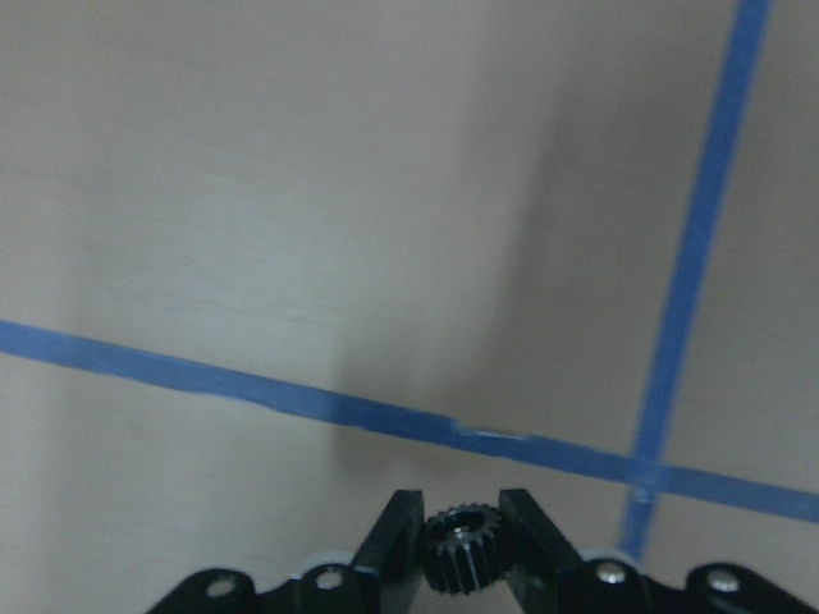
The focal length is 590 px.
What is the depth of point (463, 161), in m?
0.181
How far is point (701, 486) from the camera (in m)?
0.199
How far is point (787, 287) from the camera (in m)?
0.190
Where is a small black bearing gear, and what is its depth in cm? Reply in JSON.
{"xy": [465, 553], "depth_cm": 12.5}
